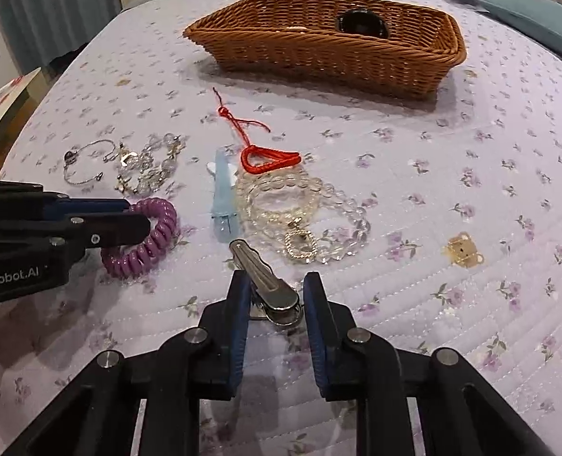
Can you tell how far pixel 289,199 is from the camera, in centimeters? 17.1 cm or so.
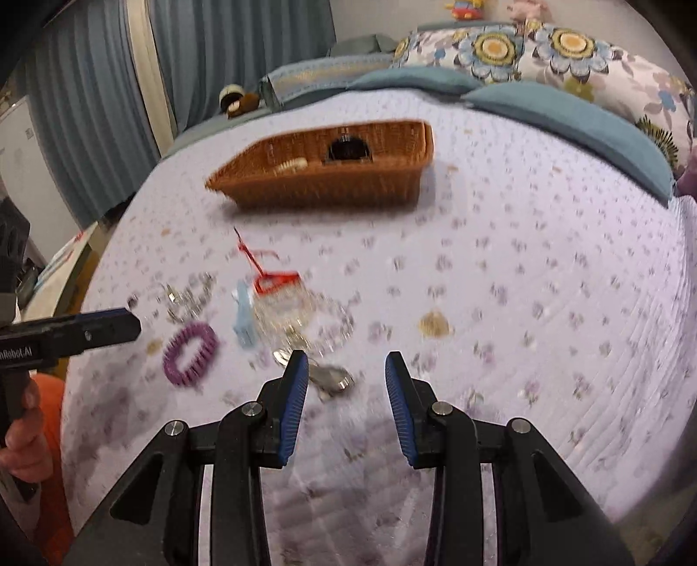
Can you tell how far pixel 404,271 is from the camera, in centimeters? 20.8 cm or so.
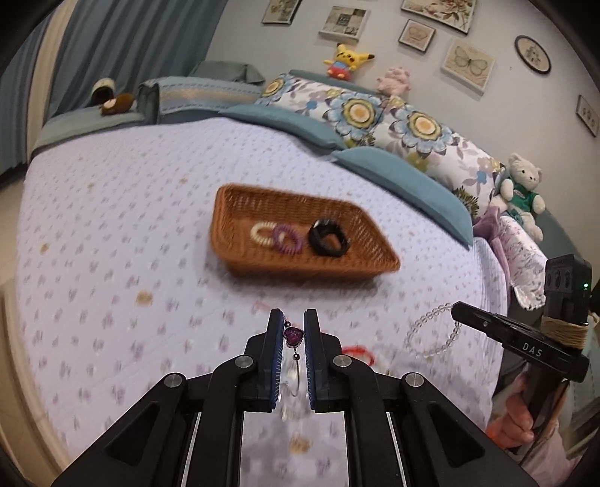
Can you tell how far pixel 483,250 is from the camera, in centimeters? 63.4 cm or so.
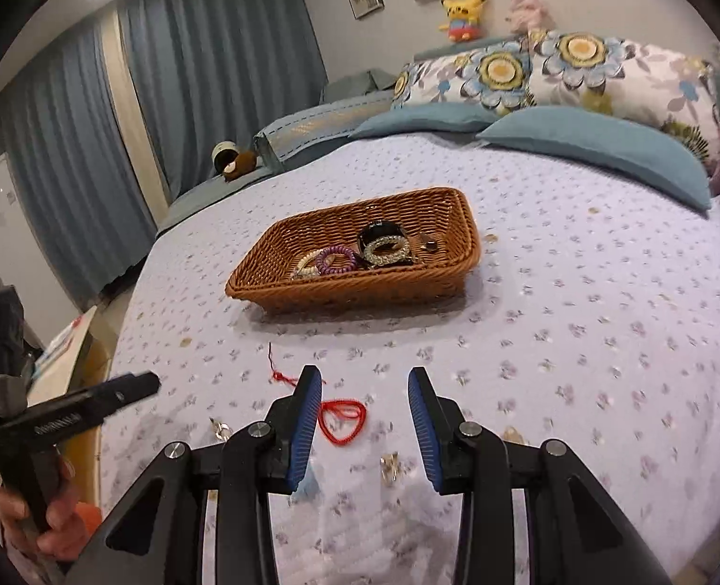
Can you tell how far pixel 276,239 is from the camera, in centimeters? 42.7 cm or so.
